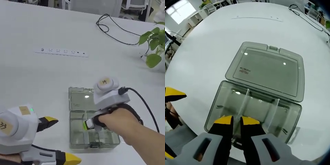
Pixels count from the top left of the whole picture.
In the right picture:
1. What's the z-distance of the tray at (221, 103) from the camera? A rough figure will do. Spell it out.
One hundred fifty-one millimetres.
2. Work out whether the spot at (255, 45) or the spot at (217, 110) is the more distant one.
The spot at (255, 45).
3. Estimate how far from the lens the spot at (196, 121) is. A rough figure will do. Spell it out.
One hundred sixty-two millimetres.
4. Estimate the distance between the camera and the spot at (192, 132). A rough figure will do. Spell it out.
One hundred fifty-three millimetres.
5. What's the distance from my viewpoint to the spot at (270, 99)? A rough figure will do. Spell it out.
One hundred fifty-one millimetres.
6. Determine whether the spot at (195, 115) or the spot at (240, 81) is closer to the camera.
The spot at (240, 81).
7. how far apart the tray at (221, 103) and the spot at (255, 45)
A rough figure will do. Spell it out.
One hundred sixty-seven millimetres.
